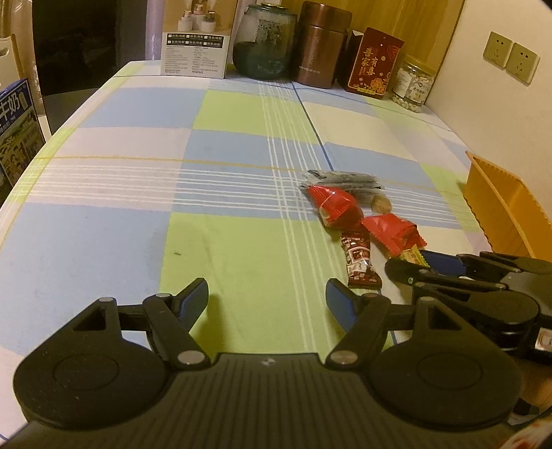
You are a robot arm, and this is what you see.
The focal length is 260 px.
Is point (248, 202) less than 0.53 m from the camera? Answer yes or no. Yes.
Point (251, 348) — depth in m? 0.156 m.
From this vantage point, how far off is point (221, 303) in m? 0.173 m.
